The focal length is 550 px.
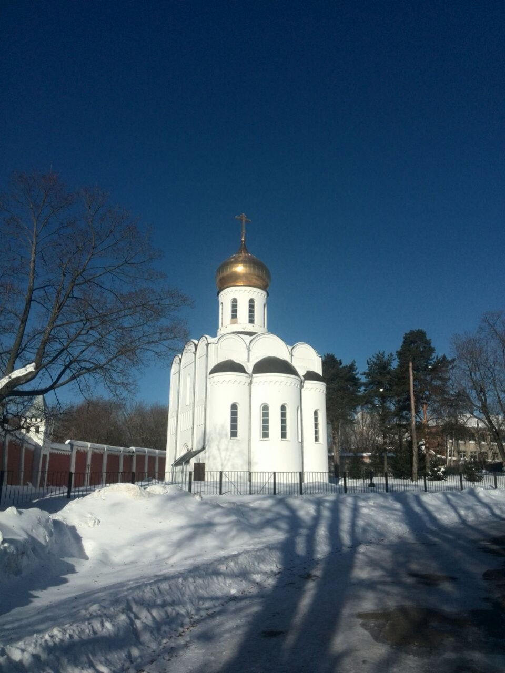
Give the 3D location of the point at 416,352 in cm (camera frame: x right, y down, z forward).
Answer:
(1240, 117, 4181)

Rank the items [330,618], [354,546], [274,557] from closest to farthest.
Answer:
[330,618]
[274,557]
[354,546]

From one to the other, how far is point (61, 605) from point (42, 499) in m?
8.60

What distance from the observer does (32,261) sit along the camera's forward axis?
12.9m

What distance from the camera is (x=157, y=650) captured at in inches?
208

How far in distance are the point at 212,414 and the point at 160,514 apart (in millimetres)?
16731

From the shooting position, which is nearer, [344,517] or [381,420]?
[344,517]

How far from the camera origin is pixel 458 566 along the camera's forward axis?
30.2 ft

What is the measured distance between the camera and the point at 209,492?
789 inches

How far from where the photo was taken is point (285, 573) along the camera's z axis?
8984 mm

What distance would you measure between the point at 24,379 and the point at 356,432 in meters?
56.3

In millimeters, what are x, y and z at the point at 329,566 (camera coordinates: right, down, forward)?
(1325, 3947, 9531)

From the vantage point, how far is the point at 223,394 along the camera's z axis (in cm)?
2766

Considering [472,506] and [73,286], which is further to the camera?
[472,506]

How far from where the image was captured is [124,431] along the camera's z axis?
203 ft

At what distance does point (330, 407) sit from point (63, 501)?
34.4m

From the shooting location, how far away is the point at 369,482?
27203 mm

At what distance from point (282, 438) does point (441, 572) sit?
1868 cm

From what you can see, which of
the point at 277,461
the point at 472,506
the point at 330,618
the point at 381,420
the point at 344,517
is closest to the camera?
the point at 330,618

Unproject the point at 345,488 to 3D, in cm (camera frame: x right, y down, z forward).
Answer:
(334, 548, 1997)

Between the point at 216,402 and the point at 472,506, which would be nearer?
the point at 472,506

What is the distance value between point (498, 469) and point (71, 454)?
36970 mm

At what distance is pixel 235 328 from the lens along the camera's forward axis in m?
32.9
